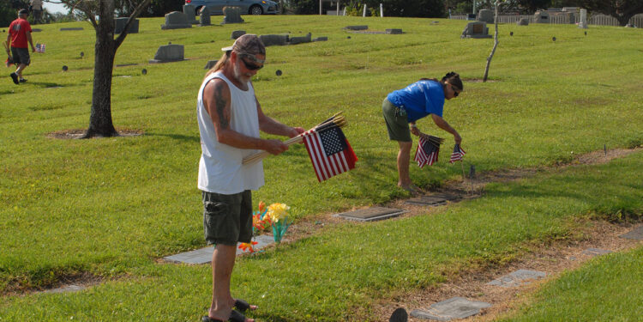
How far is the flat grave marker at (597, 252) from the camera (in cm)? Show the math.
Edge pixels: (582, 251), (612, 251)
True size parallel to the image plane ≈ 30.9 cm
Size in the image = 612 - 582 = 30 px
Focal length ≈ 670 px
Distance = focal length × true size / size in the image = 670 × 30.9 / 30 = 690.1 cm
